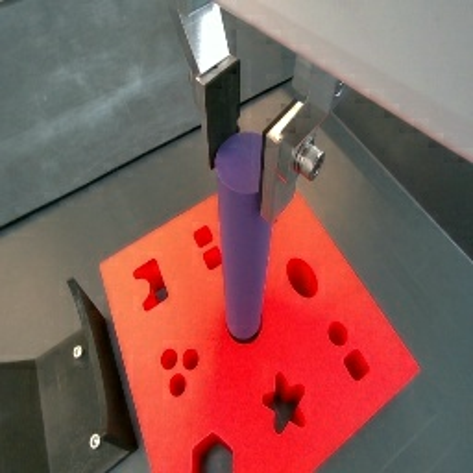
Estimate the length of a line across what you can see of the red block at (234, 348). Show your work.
Real size ≈ 22.4 cm
Edge pixels: (137, 410), (353, 275)
Size in the image = √((353 - 137)² + (410 - 275)²) = 255 px
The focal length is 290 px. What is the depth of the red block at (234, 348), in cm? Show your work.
Depth = focal length × real size / size in the image = 290 × 22.4 / 255 = 25.5 cm
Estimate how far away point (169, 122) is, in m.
0.452
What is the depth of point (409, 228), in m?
0.370
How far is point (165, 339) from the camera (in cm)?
27.1
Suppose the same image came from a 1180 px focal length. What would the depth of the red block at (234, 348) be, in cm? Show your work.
Depth = focal length × real size / size in the image = 1180 × 22.4 / 255 = 103.7 cm
